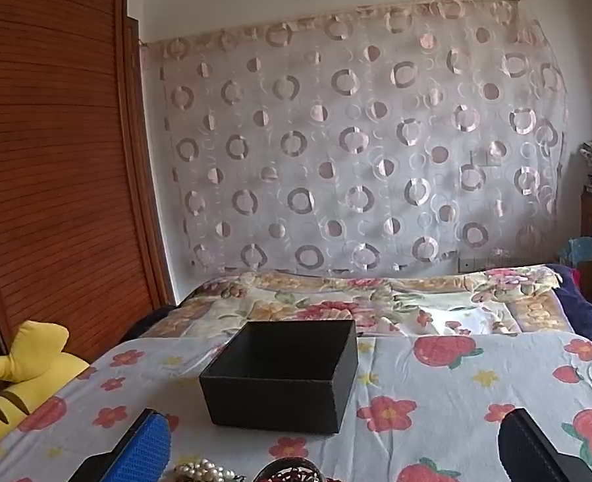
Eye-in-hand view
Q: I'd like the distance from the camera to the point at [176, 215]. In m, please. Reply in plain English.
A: Estimated at 2.45 metres.
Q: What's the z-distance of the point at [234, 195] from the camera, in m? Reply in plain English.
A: Close to 2.34 metres.
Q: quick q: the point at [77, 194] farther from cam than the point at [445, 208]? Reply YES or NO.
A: NO
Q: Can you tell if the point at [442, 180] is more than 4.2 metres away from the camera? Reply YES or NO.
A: NO
